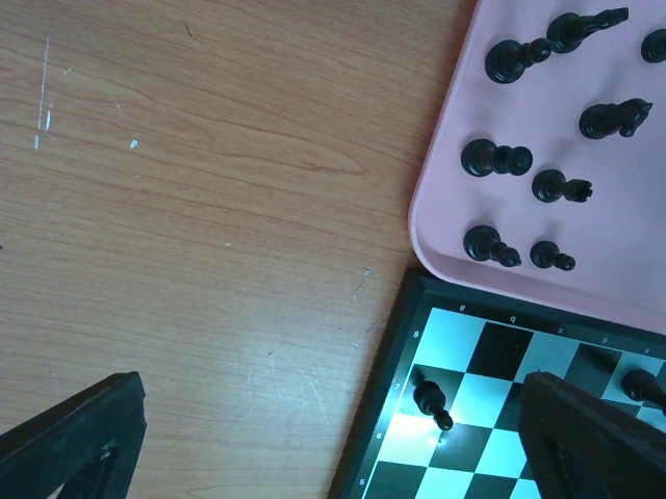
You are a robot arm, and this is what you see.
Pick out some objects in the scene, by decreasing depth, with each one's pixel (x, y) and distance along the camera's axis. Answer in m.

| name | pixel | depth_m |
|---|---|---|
| black chess piece | [639, 385] | 0.236 |
| pink plastic tray | [604, 257] | 0.236 |
| black chess piece | [545, 255] | 0.222 |
| chessboard | [480, 347] | 0.222 |
| black chess piece | [429, 397] | 0.219 |
| black chess piece | [482, 243] | 0.212 |
| black chess piece | [549, 185] | 0.209 |
| black chess piece | [597, 122] | 0.204 |
| black chess piece | [480, 157] | 0.198 |
| black chess piece | [566, 32] | 0.189 |
| black chess piece | [506, 62] | 0.189 |

